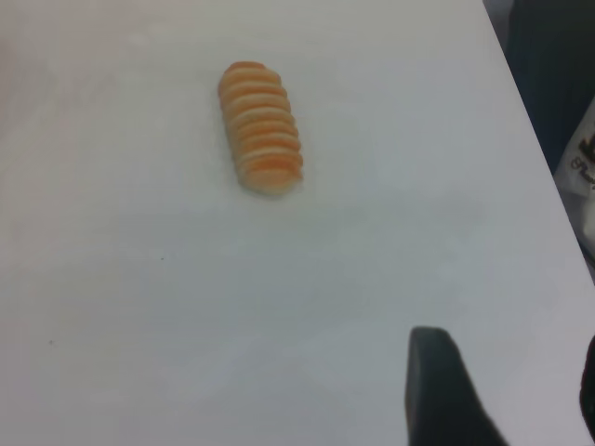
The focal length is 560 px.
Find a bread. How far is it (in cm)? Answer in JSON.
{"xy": [263, 134], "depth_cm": 49.4}
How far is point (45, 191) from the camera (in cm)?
50.4
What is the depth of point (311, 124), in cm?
55.6
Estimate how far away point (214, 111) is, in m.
0.560
